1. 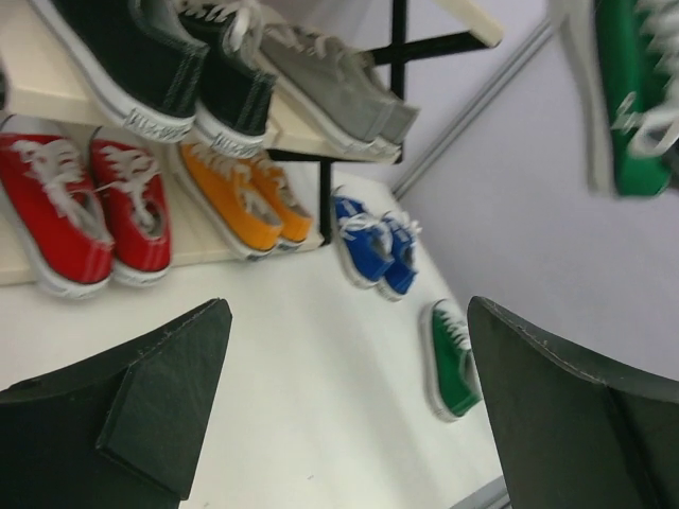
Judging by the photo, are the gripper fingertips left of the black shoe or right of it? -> right
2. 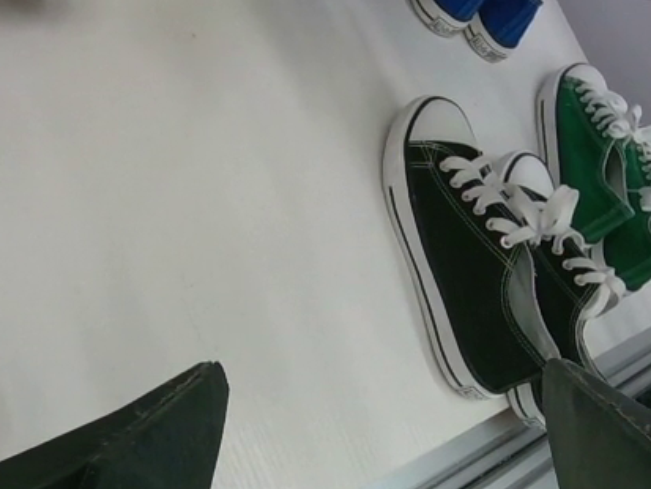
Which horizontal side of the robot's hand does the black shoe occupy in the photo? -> right
